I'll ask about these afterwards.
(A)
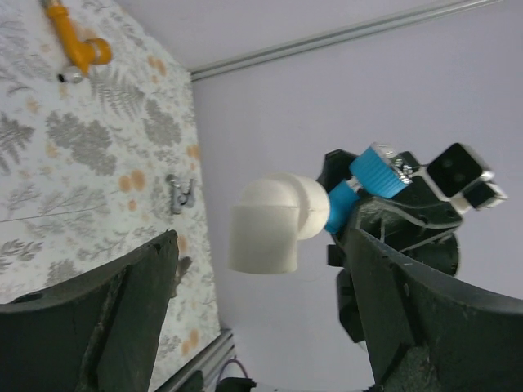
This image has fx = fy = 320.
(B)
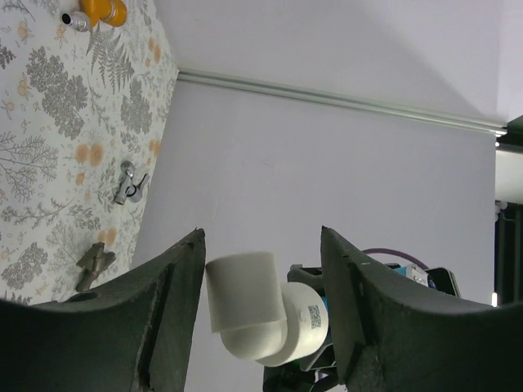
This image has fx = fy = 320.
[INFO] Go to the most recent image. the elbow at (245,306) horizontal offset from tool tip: Left 7 millimeters
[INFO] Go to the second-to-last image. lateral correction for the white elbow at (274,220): Right 5 millimeters
